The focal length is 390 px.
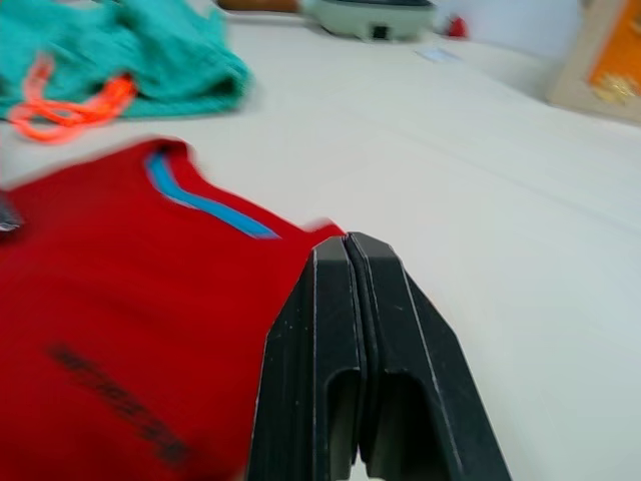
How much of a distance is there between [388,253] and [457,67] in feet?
1.573

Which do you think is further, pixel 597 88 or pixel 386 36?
pixel 386 36

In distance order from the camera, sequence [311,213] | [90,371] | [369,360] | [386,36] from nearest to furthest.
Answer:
1. [369,360]
2. [90,371]
3. [311,213]
4. [386,36]

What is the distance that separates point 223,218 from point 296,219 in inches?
1.48

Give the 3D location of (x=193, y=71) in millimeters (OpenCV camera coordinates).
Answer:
(-102, -134, 315)

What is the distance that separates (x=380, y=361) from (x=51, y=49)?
0.375 m

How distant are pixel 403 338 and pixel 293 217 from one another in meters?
0.145

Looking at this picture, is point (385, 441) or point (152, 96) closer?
point (385, 441)

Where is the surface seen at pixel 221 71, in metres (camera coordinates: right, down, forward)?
(-0.079, -0.132, 0.312)

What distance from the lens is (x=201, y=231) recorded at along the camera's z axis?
0.194 meters

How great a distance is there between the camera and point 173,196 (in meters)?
0.212

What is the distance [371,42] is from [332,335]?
0.623 metres

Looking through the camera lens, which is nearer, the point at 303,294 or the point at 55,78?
the point at 303,294

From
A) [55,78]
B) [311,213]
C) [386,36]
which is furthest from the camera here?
[386,36]

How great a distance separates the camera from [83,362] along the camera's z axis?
124 mm

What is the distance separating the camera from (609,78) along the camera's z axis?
394mm

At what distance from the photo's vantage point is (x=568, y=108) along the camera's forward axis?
35.8 cm

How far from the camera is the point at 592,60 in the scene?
39.3 cm

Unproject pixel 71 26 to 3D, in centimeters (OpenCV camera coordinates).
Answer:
(-20.8, -17.6, 32.3)

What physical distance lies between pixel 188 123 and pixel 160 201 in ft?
0.405

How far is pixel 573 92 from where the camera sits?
390 millimetres

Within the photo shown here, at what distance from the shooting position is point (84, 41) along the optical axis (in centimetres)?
30.7

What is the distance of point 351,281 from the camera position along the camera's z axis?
71 mm
